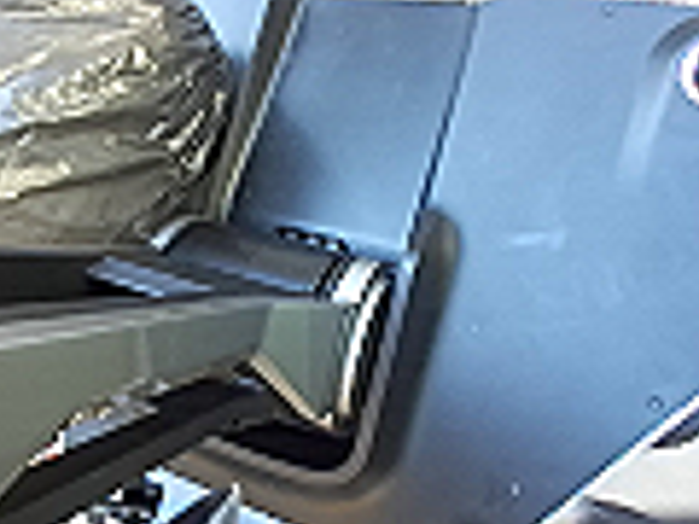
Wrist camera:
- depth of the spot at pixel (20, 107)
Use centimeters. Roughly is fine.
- 29 centimeters.
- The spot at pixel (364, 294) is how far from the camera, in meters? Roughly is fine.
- 0.34 meters.
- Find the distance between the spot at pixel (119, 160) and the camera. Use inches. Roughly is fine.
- 13 inches.
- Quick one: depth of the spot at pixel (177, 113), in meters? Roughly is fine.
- 0.38 meters.
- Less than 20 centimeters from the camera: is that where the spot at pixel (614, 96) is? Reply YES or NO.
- NO.
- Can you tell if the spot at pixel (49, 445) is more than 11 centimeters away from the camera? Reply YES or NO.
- YES.
